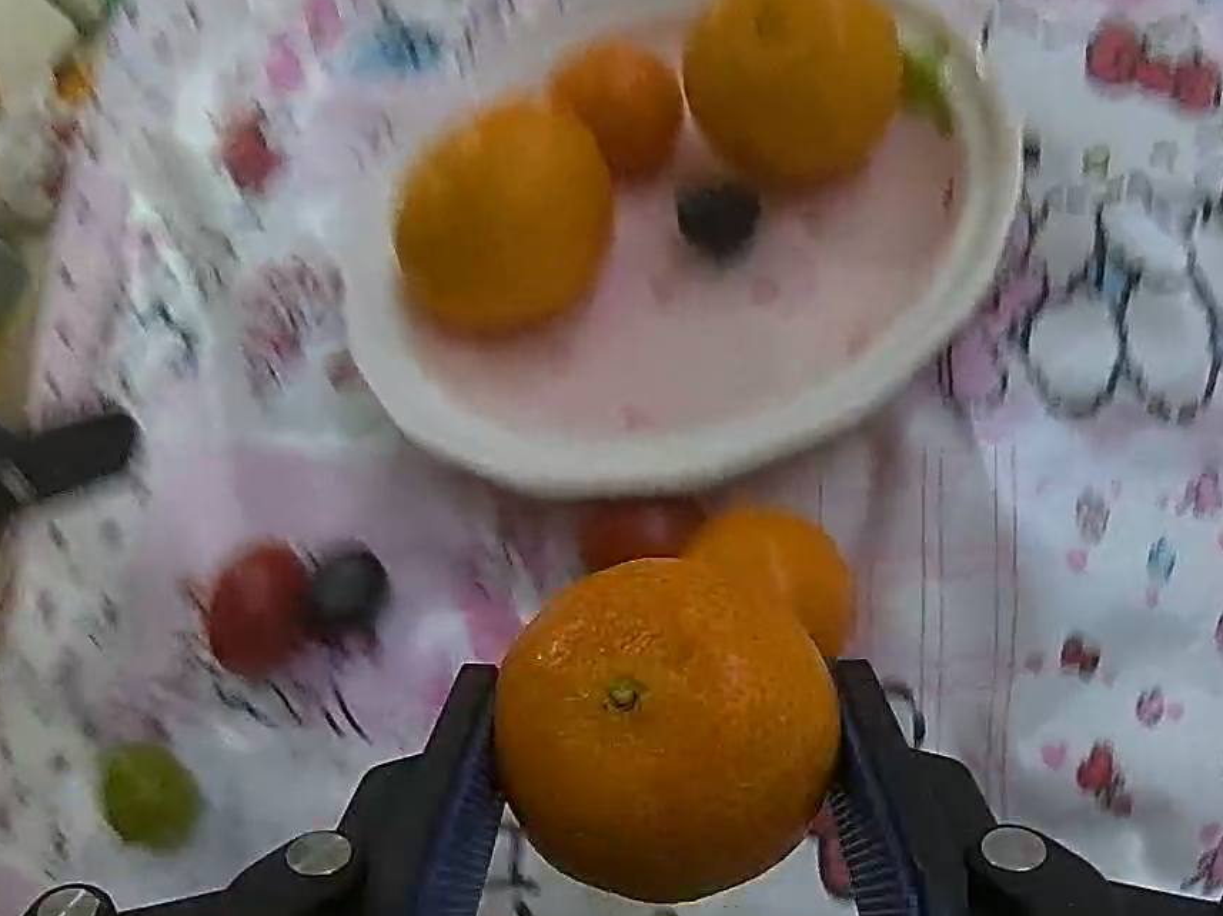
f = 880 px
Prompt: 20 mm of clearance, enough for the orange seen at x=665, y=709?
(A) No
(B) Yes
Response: (A) No

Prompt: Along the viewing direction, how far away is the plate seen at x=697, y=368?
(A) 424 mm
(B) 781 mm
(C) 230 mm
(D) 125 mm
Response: (C) 230 mm

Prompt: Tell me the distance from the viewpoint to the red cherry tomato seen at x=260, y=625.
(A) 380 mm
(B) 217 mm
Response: (B) 217 mm

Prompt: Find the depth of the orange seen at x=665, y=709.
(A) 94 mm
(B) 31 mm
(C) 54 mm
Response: (A) 94 mm

